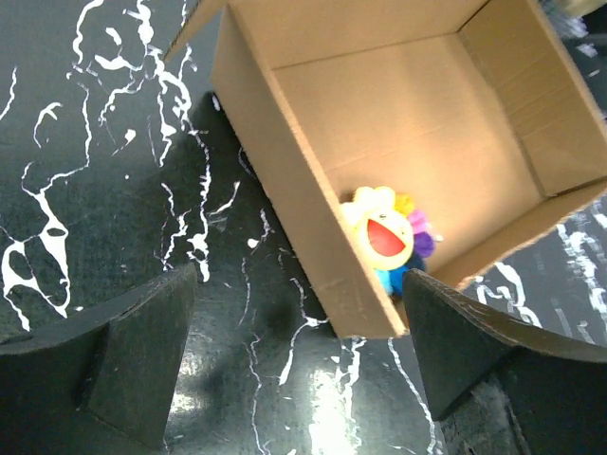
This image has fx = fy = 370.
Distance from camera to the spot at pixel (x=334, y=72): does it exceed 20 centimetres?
Yes.

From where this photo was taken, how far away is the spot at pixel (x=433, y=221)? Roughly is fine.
28 centimetres, roughly.

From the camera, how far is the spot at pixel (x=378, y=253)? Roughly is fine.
Looks like 22 centimetres.

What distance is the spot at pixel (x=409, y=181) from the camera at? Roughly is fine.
Somewhere near 28 centimetres.

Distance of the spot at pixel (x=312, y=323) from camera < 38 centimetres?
Yes.

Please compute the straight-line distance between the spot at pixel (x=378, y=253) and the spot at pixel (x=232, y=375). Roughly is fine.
About 11 centimetres.

